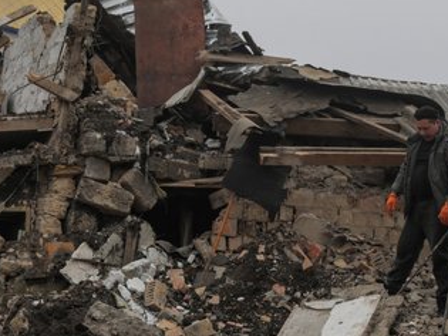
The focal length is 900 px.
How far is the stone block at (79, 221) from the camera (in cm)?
944.5
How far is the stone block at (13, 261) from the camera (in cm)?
905.5
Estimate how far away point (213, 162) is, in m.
9.773
